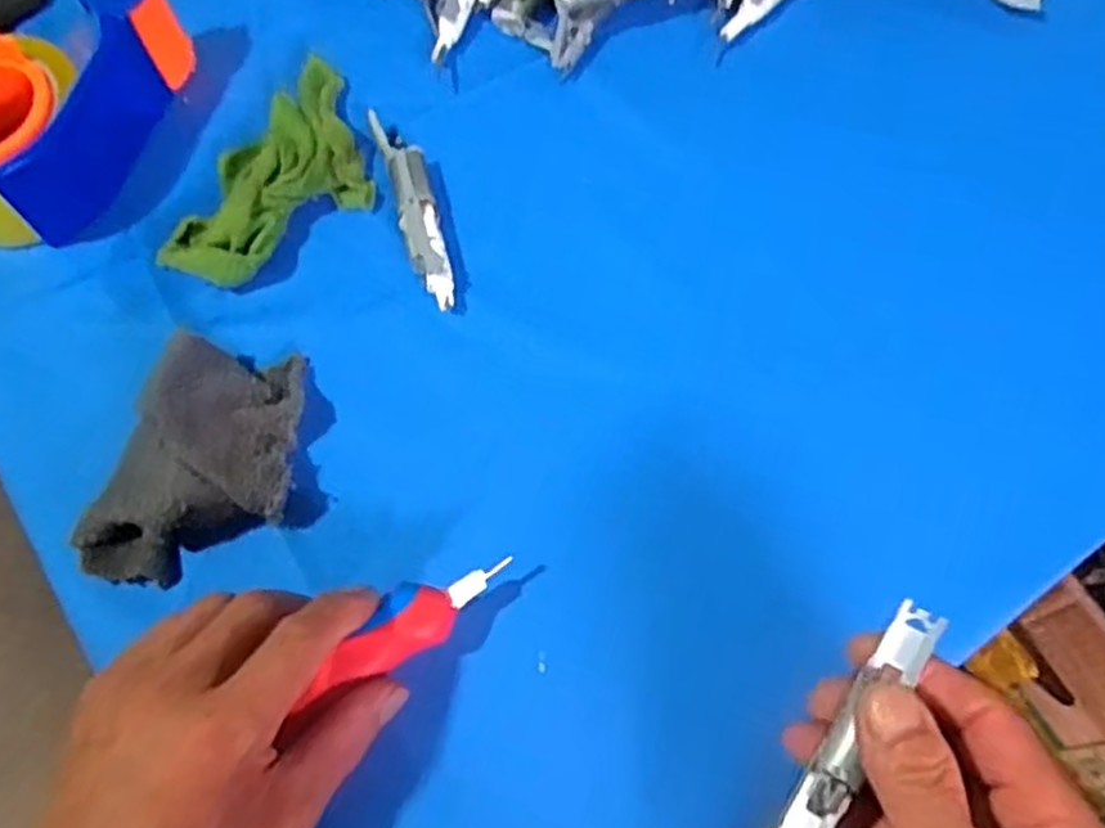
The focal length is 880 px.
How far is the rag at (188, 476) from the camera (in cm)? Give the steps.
Endpoints: (247, 358), (135, 584)
True span: about 11.5 cm
Apparent span = sqrt((247 - 135)^2 + (584 - 358)^2) = 252 px
Distance = focal length * true span / apparent span = 880 * 11.5 / 252 = 40.2 cm
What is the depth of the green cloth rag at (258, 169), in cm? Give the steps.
Endpoints: (337, 73), (166, 268)
True span: about 13.7 cm
Apparent span = sqrt((337 - 166)^2 + (268 - 73)^2) = 259 px
Distance = focal length * true span / apparent span = 880 * 13.7 / 259 = 46.5 cm
